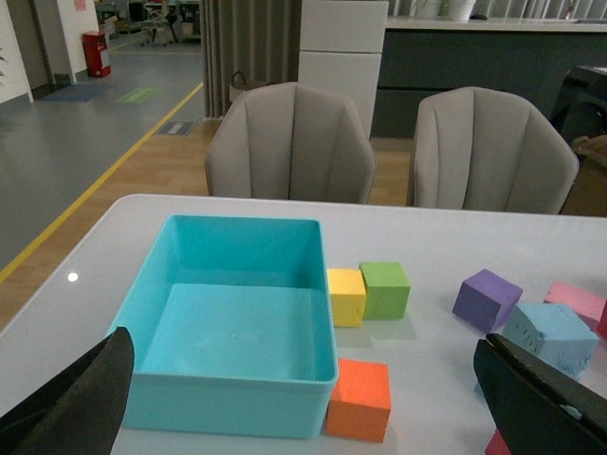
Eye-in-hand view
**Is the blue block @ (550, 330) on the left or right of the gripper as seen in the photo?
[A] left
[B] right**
[B] right

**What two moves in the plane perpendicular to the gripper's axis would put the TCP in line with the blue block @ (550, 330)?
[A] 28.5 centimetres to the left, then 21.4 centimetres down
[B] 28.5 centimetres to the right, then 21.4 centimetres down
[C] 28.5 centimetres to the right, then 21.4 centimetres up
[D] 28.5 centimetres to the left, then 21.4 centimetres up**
[B] 28.5 centimetres to the right, then 21.4 centimetres down

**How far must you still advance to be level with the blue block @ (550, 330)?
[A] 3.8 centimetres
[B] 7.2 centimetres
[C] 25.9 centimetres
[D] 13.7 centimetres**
[C] 25.9 centimetres

